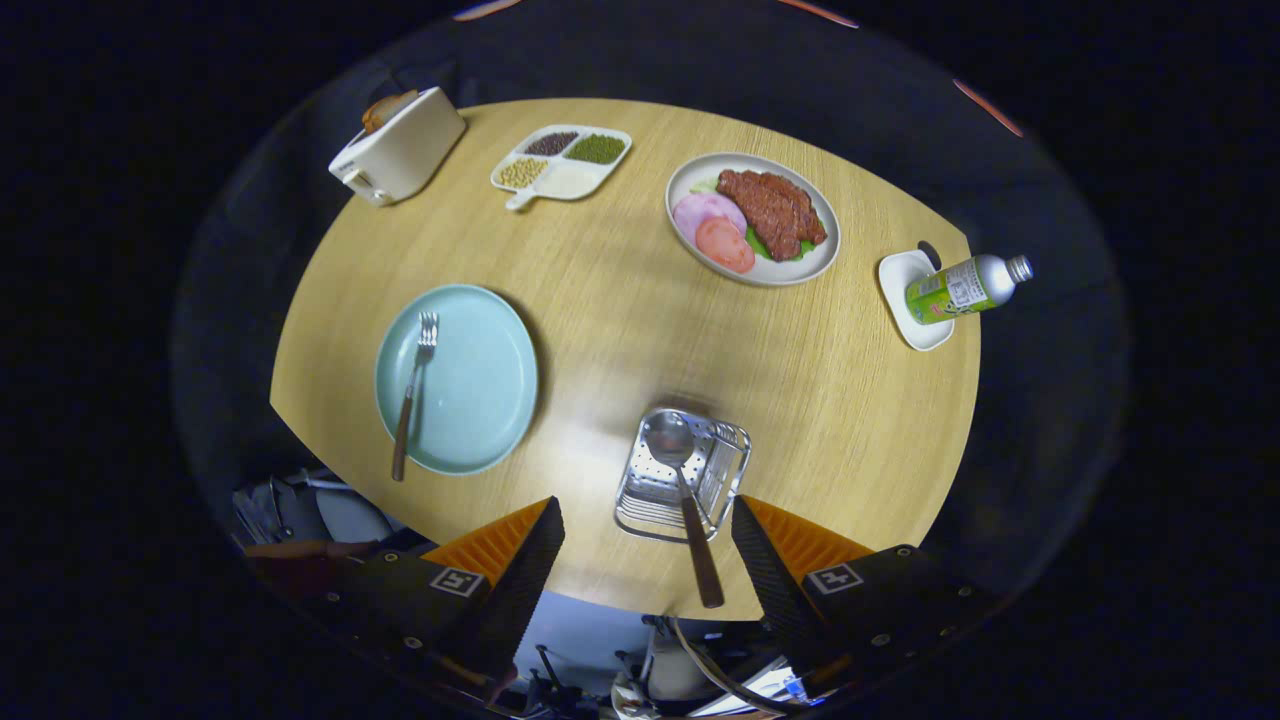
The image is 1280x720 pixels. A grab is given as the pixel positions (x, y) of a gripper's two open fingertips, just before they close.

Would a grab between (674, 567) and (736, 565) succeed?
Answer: Yes

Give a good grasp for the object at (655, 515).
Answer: [[681, 600], [713, 517]]

